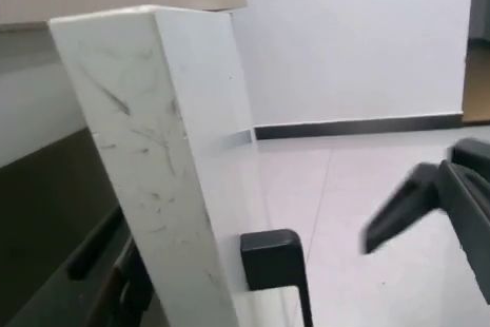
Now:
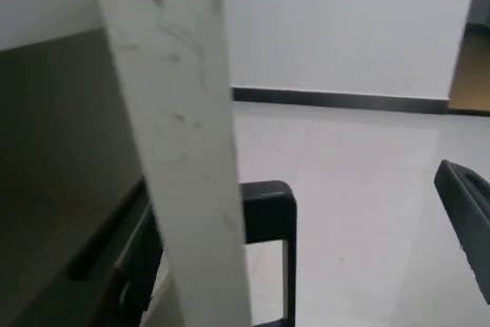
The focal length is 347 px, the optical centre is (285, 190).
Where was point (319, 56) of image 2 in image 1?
[330, 88]
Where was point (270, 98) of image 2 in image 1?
[287, 133]
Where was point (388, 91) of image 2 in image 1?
[400, 112]
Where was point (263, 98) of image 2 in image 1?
[281, 134]
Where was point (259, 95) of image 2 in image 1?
[276, 132]
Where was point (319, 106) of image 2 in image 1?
[335, 135]
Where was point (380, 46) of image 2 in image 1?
[388, 72]
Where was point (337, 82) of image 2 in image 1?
[350, 110]
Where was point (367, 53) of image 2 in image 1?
[375, 79]
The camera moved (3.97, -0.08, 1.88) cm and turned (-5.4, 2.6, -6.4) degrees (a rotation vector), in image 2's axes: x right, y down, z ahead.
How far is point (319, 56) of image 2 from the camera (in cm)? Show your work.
In image 1: (330, 88)
Lens distortion: small
Without the rotation = (330, 88) rotated by (5.4, -2.6, 6.4) degrees = (328, 57)
Shift in x = 328 - 319 = 9 px, too small to triangulate
Depth: about 142.9 cm
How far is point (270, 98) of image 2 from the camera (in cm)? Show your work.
In image 1: (287, 133)
Lens distortion: small
Without the rotation = (287, 133) rotated by (5.4, -2.6, 6.4) degrees = (279, 99)
Shift in x = 279 - 270 = 9 px, too small to triangulate
Depth: about 151.6 cm
